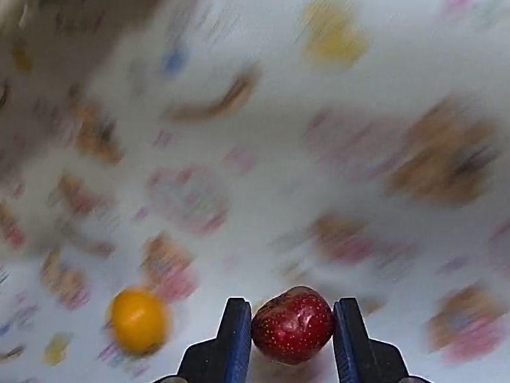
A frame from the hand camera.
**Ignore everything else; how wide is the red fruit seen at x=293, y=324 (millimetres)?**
24 mm wide.

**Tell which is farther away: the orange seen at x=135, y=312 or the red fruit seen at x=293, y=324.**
The orange, by depth.

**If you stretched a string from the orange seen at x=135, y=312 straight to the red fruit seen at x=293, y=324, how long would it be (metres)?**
It's about 0.078 m.

